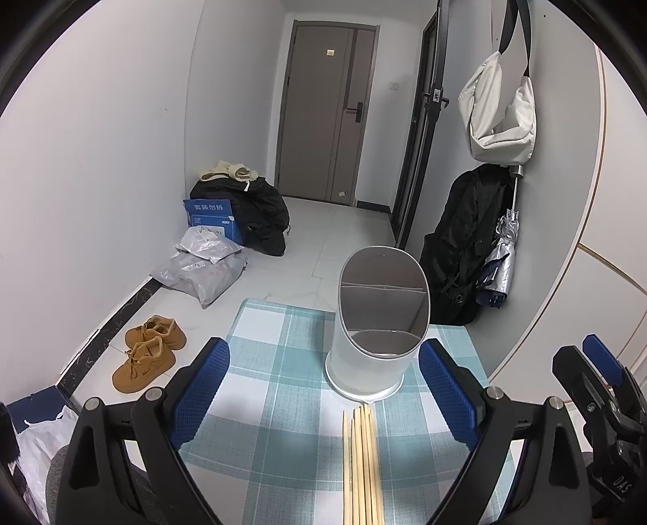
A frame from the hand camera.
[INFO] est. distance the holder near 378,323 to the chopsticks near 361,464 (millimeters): 179
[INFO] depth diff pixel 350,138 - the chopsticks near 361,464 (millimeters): 1958
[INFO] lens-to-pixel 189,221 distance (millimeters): 1229
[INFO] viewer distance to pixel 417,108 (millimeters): 1673
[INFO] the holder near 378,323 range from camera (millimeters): 308
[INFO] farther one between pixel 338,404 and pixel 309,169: pixel 309,169
